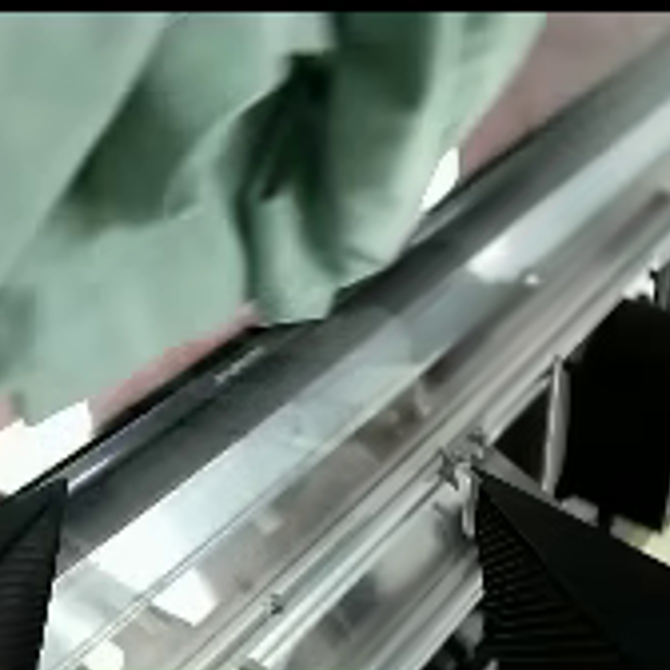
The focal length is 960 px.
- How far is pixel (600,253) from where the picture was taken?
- approx. 669 mm
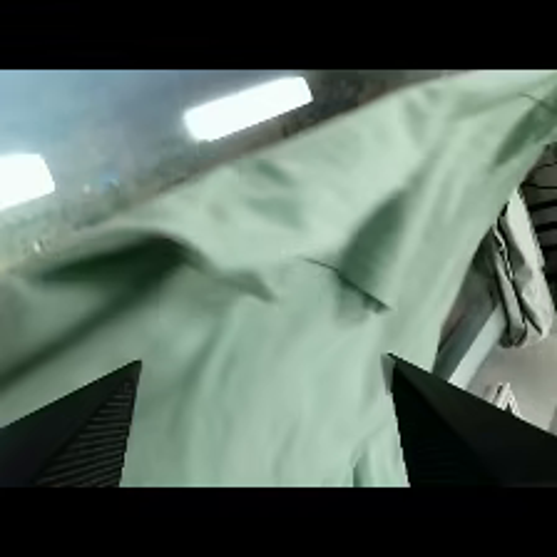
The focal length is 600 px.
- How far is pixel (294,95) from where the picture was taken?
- approx. 636 mm
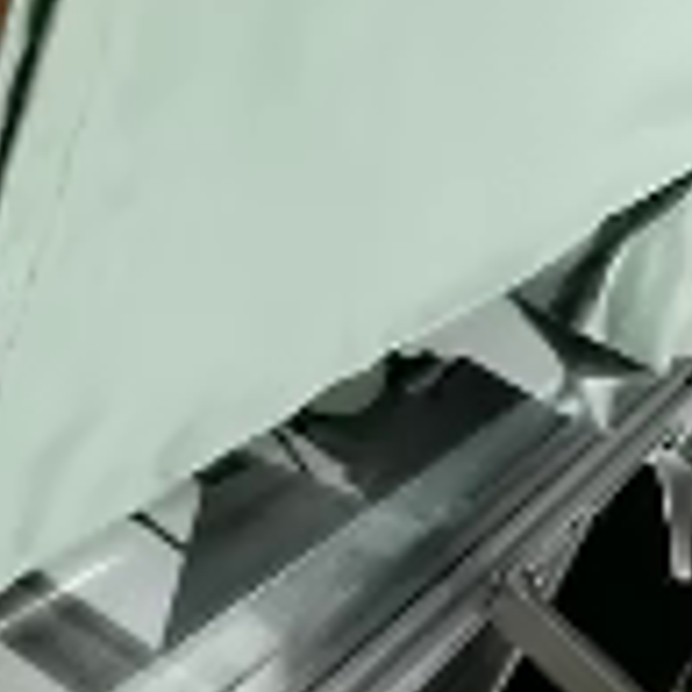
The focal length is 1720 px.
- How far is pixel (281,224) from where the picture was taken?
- approx. 347 mm
